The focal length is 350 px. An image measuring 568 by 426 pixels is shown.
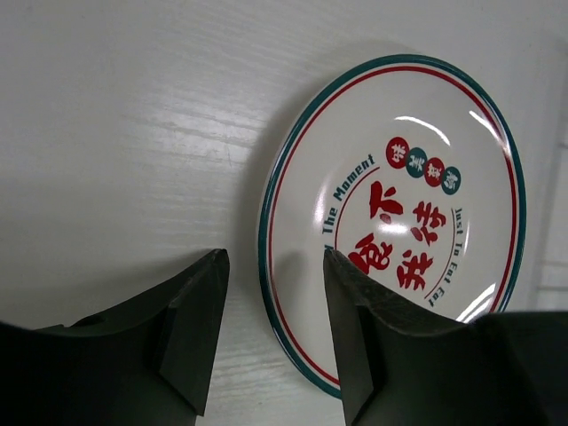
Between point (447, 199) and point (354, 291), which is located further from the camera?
point (447, 199)

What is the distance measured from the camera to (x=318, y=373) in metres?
0.161

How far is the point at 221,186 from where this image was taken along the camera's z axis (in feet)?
0.467

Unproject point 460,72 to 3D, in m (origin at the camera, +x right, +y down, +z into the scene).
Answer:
(0.090, -0.076, 0.179)

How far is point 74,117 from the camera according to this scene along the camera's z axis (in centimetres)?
11.8

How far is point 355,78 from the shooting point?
15.7 centimetres

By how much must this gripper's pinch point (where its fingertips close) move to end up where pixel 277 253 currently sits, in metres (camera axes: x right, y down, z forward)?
(0.002, -0.001, 0.003)

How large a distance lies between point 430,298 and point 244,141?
0.453 ft

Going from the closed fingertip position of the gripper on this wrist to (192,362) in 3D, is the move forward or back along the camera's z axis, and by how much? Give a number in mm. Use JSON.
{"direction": "back", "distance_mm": 53}

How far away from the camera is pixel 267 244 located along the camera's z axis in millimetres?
146

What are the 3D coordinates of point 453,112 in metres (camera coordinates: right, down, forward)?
(0.090, -0.057, 0.185)

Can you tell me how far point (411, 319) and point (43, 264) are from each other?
119 mm

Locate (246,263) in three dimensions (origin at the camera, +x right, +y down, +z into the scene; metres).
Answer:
(-0.017, 0.019, 0.150)

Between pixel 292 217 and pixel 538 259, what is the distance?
0.204 m

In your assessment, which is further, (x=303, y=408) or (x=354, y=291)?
(x=303, y=408)

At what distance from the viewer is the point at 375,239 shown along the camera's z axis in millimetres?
176

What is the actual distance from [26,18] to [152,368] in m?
0.117

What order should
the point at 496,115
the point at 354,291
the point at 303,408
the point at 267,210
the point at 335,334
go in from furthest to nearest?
the point at 496,115
the point at 303,408
the point at 267,210
the point at 335,334
the point at 354,291

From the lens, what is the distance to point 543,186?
0.243m

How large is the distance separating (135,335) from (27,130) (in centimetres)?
9.1

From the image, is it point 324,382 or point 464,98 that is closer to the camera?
point 324,382

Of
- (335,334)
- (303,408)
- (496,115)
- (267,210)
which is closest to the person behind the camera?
(335,334)

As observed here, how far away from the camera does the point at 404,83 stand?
0.169m

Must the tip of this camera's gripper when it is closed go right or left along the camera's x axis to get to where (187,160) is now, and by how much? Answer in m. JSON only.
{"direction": "left", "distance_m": 0.033}

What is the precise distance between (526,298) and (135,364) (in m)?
0.272

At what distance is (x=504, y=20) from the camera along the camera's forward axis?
21.0 centimetres

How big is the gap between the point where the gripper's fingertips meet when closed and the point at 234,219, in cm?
2.3
